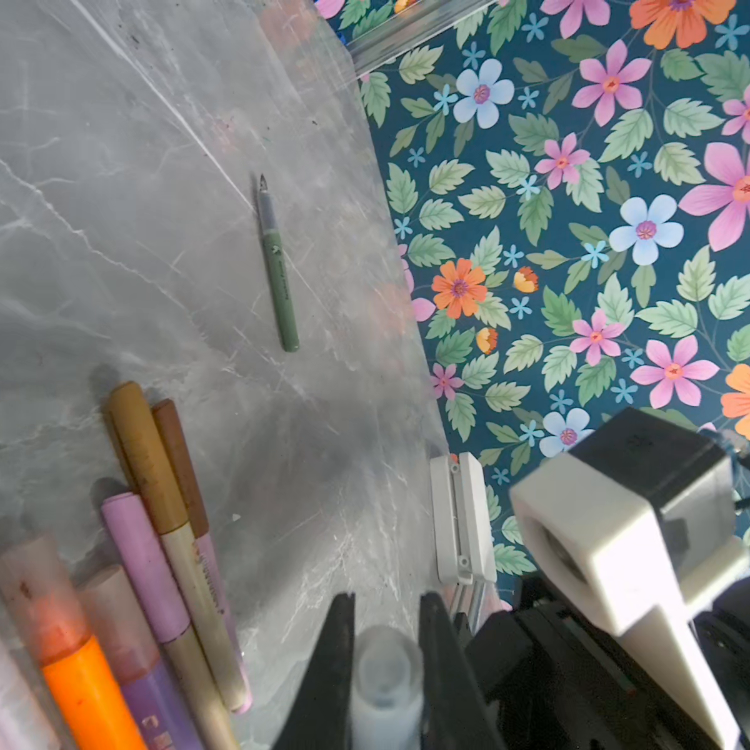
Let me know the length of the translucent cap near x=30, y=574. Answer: Approx. 1.5in
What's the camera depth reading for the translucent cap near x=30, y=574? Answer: Approx. 5.0in
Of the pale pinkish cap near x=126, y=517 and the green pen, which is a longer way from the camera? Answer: The green pen
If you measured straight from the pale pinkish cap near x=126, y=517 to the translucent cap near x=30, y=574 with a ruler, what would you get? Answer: Approx. 1.3in
